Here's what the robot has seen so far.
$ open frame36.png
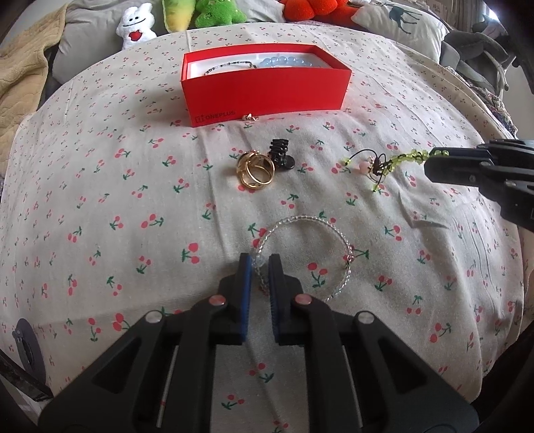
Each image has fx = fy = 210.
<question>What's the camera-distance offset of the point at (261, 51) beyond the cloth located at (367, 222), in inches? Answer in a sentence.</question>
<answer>It's 3.0 inches farther away.</answer>
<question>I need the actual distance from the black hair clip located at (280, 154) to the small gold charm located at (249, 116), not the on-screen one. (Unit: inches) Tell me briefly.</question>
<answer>Roughly 3.0 inches in a straight line.</answer>
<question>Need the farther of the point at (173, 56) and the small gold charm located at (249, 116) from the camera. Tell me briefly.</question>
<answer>the point at (173, 56)</answer>
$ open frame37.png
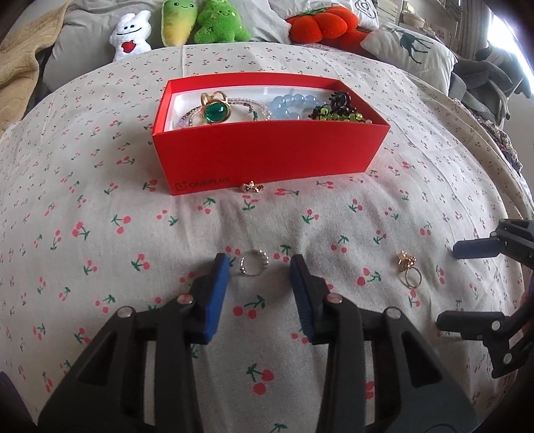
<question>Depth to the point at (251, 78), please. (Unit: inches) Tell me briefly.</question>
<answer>About 6.5 inches.</answer>
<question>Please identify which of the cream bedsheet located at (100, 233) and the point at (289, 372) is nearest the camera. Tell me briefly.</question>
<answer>The point at (289, 372).</answer>
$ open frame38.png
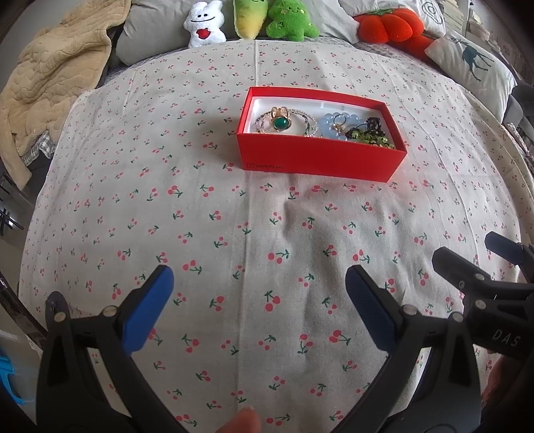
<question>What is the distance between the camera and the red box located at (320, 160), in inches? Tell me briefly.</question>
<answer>7.7 inches, roughly.</answer>
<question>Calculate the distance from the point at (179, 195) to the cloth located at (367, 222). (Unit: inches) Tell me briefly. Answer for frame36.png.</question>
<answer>approx 5.4 inches</answer>
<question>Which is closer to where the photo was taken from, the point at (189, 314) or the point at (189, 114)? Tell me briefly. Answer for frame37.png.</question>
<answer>The point at (189, 314), by the look of it.</answer>
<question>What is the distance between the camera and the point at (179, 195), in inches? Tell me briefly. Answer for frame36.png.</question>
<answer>Maybe 5.6 inches.</answer>
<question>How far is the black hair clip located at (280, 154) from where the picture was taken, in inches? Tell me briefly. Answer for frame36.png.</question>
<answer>Depth: 5.9 inches.</answer>
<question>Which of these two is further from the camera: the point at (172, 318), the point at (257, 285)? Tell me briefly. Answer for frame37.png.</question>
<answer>The point at (257, 285).</answer>
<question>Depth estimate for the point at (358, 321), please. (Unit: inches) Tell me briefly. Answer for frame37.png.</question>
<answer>Looks like 2.4 inches.</answer>
